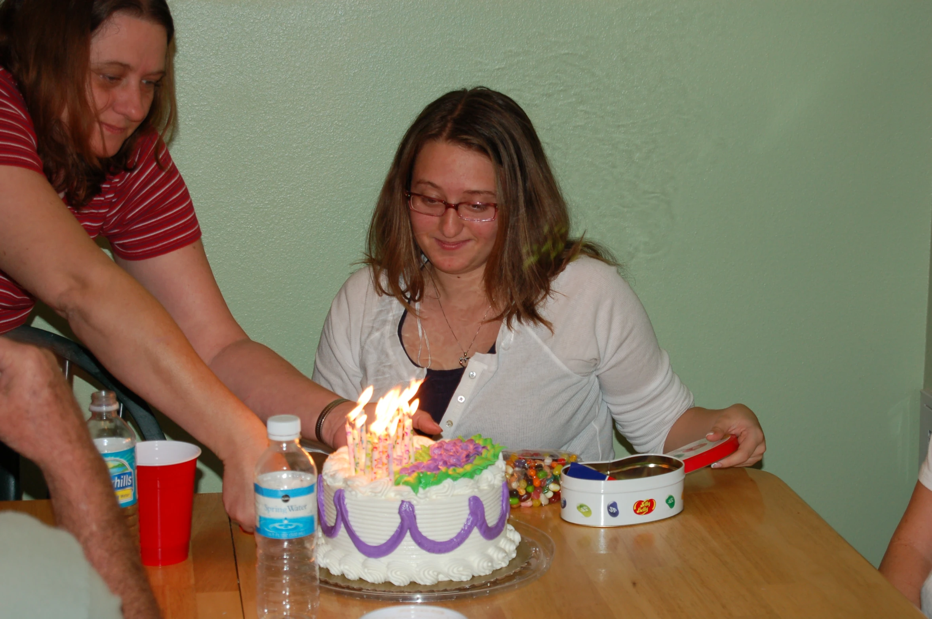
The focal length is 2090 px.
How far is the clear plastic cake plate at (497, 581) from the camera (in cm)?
193.0
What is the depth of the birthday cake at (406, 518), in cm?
195.3
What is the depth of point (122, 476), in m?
1.946
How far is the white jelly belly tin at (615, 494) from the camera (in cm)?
207.2
